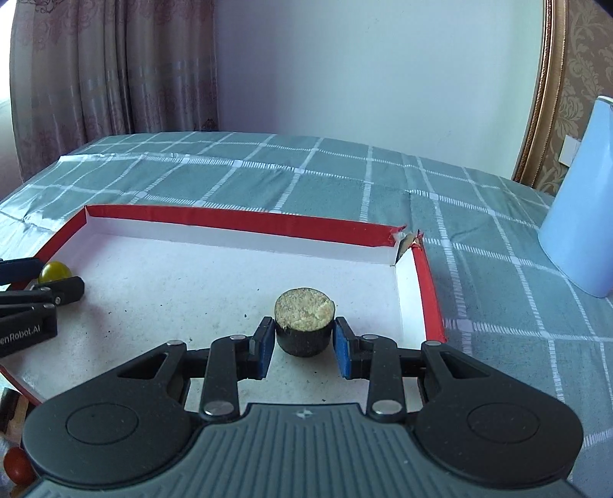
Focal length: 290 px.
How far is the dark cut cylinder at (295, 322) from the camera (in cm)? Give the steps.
Physical size ≈ 2.7 cm
Opposite edges: (275, 322), (333, 322)
Apparent size = 333 - 275 = 58 px
Distance = focal length · physical size / apparent size = 290 · 2.7 / 58 = 13.5 cm
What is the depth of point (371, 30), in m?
0.699
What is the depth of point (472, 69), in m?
0.621
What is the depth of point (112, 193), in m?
0.318
